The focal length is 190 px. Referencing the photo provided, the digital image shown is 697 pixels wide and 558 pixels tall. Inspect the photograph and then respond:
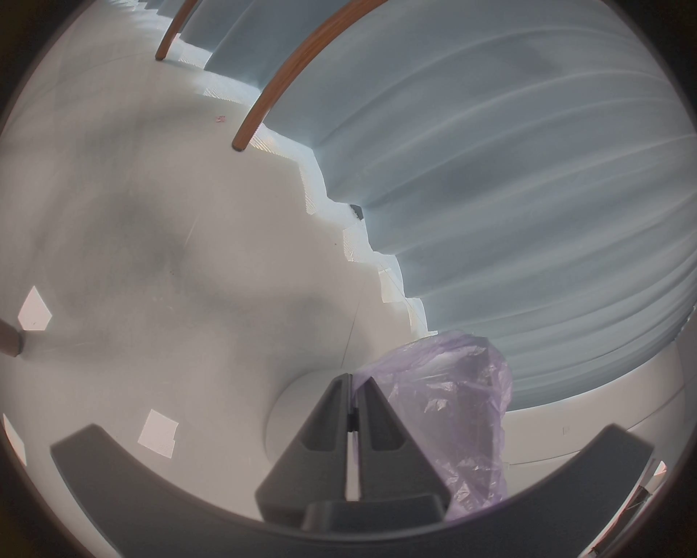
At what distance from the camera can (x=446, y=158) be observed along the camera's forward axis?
0.336m

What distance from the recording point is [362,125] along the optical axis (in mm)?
327

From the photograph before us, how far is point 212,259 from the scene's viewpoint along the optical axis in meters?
0.205

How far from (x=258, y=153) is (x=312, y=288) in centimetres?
29.0

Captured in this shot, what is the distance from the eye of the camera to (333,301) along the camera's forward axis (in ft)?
1.181

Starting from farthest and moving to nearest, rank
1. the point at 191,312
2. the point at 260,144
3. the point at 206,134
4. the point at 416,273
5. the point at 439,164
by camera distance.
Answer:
the point at 416,273 → the point at 439,164 → the point at 260,144 → the point at 206,134 → the point at 191,312

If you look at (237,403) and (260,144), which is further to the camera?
(260,144)

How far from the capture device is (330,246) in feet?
1.319

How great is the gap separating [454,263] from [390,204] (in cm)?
24.1

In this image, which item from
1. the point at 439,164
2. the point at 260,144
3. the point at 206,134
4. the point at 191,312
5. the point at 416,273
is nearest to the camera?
the point at 191,312

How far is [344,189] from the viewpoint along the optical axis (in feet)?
1.229

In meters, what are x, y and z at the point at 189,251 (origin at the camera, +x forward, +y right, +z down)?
(0.183, -0.192, -0.034)

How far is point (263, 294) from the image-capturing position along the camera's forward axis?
251 millimetres

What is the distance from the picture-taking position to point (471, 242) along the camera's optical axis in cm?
44.9

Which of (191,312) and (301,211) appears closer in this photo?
(191,312)

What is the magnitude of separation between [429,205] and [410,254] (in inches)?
7.79

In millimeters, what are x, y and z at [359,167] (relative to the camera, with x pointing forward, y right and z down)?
(331, 21, -217)

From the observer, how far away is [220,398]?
0.533 ft

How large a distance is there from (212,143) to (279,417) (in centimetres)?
43.2

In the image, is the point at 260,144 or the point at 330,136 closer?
the point at 260,144

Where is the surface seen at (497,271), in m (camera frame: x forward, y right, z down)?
(0.403, 0.381, -0.019)

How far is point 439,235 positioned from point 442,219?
12.1 cm

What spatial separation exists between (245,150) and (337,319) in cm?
37.0
